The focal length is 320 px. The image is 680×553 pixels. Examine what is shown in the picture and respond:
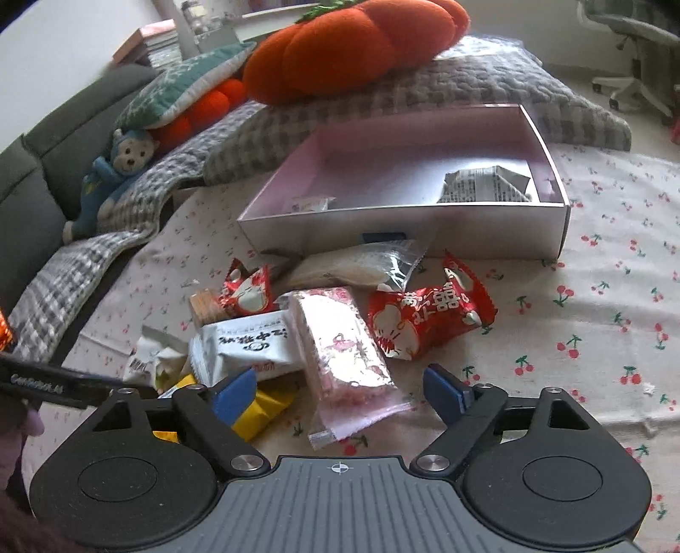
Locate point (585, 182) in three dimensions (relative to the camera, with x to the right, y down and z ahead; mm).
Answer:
(224, -101, 213)

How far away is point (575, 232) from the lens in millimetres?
187

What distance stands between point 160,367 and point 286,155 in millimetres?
328

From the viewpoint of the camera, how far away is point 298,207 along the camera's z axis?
0.962ft

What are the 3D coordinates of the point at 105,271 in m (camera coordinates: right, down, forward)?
(-0.358, -0.033, 0.382)

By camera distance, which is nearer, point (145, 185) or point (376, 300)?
point (376, 300)

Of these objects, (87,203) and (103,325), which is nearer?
(103,325)

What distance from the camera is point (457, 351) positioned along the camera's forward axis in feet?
0.541

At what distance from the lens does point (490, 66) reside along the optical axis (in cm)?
30.1

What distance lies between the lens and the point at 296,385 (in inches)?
7.12

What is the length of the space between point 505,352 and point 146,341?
264mm

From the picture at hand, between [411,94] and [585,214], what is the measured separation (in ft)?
0.808

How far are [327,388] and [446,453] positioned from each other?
0.083 m

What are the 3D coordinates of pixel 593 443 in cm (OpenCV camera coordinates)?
(5.9, 3.5, 5.0)

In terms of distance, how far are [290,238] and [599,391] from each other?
0.237 meters

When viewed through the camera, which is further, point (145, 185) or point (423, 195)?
point (145, 185)

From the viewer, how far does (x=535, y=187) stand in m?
0.229

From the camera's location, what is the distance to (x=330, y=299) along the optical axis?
7.13 inches

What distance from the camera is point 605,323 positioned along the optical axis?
0.137 meters

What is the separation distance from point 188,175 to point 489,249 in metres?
0.502

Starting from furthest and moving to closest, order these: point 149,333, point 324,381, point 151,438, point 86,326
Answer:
point 86,326, point 149,333, point 324,381, point 151,438

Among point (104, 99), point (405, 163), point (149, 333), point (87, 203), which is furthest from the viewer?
point (104, 99)

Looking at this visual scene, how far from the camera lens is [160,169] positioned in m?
0.506
